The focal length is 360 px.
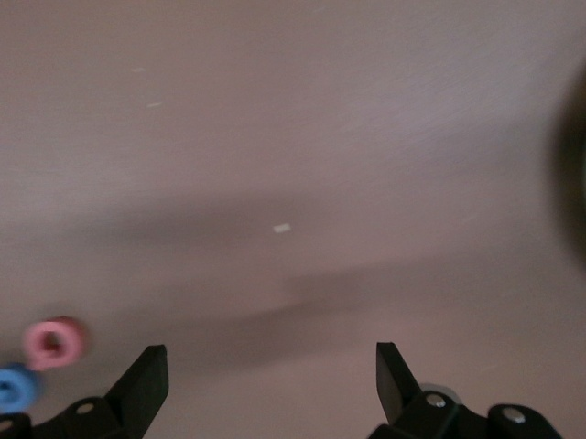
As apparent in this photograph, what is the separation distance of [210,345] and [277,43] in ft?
0.641

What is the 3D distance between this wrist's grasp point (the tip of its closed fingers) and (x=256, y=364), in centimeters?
8.3

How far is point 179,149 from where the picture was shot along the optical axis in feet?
0.710

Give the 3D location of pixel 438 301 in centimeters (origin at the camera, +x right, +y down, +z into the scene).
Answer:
(9.3, 5.2, 22.9)

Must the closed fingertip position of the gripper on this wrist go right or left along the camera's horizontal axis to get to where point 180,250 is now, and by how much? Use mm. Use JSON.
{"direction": "left", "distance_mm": 62}

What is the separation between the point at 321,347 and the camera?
9.24 inches

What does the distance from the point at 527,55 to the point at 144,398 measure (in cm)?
26.3

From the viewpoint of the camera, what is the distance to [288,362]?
23.7 cm

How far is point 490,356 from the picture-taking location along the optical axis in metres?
0.235

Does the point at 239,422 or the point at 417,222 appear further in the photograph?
the point at 239,422

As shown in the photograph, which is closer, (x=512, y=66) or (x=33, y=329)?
(x=512, y=66)

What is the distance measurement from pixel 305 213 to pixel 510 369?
6.86 inches

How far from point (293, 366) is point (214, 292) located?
0.238 feet

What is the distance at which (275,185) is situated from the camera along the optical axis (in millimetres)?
219

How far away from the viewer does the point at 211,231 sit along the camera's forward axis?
0.735ft

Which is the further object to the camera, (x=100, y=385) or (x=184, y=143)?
(x=100, y=385)

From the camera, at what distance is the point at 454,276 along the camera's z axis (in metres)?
0.227

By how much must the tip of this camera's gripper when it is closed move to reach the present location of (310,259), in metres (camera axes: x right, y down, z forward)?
(0.021, -0.035, 0.062)

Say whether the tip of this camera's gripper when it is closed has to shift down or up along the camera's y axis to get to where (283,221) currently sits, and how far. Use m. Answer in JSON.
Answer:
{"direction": "up", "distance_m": 0.059}

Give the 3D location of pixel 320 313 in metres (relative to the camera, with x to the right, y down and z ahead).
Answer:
(0.017, 0.060, 0.231)

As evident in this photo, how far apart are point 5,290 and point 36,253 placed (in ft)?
0.113

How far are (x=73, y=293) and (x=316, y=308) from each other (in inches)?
6.30

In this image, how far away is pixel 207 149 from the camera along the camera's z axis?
21.6 cm

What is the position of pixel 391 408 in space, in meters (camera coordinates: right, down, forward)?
(0.034, 0.066, 0.124)

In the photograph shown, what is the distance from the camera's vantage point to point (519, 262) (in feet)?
0.737
